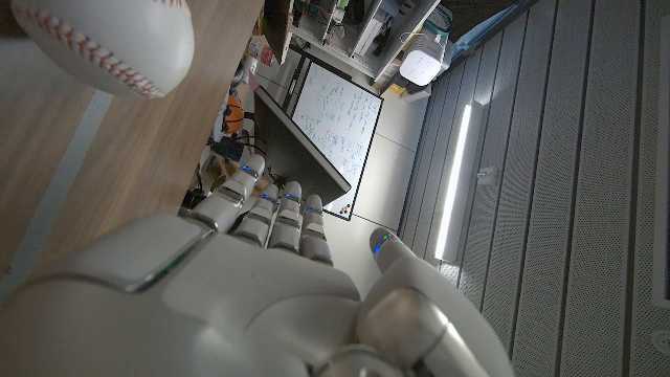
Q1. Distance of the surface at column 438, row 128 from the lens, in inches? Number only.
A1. 94.7

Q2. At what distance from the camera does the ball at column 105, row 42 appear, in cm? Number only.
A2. 10.5

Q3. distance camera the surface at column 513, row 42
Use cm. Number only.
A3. 185.8

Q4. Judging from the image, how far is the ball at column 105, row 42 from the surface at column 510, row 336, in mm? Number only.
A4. 1739

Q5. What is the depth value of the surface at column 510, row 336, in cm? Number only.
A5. 124.4

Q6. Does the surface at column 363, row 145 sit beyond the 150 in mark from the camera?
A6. no

